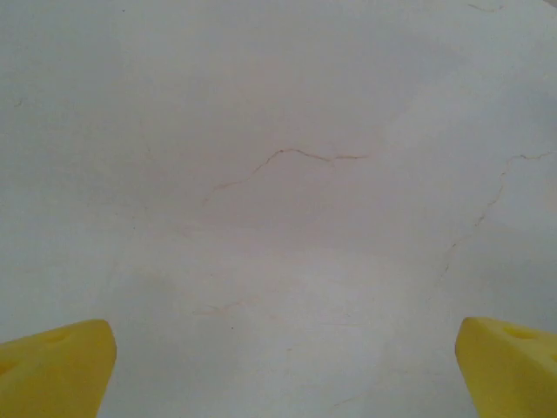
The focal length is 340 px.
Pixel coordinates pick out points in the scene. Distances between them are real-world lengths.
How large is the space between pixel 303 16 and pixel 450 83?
15.2cm

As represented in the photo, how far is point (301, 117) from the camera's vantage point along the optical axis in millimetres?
249

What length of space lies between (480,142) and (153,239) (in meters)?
0.295

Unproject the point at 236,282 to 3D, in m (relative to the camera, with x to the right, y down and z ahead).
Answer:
(-0.025, 0.044, 0.204)

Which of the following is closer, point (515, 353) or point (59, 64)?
point (515, 353)

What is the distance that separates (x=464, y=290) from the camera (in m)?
0.265

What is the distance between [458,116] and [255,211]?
0.219m

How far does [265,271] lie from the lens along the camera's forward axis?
0.212 meters

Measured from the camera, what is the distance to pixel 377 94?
28.1 centimetres

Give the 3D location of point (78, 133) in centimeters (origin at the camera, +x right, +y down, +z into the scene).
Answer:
(-11.3, -4.2, 19.2)

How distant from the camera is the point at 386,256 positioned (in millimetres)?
247

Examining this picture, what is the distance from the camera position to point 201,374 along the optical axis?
185 mm

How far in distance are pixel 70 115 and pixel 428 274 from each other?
0.261m

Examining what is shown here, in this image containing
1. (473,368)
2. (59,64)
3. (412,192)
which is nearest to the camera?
(473,368)

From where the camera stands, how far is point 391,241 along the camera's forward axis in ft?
0.824

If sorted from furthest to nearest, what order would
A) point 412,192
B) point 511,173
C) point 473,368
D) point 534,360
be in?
point 511,173 > point 412,192 > point 473,368 > point 534,360

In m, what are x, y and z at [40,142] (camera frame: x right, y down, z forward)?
(-0.129, -0.036, 0.184)

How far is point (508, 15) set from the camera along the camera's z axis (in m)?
0.381

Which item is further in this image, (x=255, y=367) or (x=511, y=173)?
(x=511, y=173)

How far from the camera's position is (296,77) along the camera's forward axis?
256 mm

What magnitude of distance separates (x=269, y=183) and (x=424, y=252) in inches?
5.18

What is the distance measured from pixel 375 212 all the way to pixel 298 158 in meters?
0.069

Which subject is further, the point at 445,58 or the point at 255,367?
the point at 445,58
